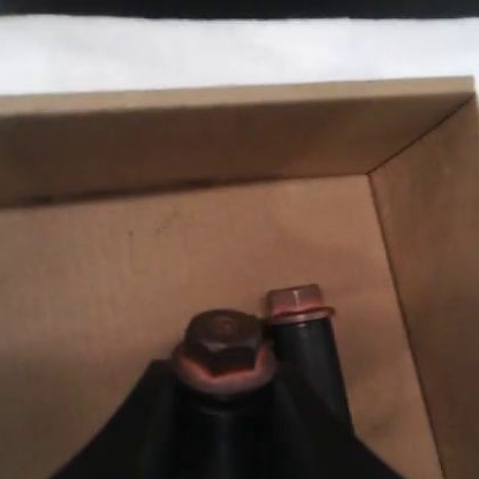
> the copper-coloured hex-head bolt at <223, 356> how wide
The copper-coloured hex-head bolt at <223, 356>: about 1.7 centimeters.
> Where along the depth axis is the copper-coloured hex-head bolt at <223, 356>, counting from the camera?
It's roughly 9.7 centimeters from the lens.
